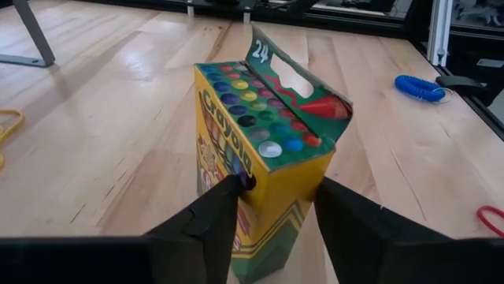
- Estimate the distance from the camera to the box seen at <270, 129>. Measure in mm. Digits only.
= 92
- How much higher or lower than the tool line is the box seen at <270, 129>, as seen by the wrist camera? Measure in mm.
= up: 29
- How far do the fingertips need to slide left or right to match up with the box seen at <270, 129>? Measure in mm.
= left: 4
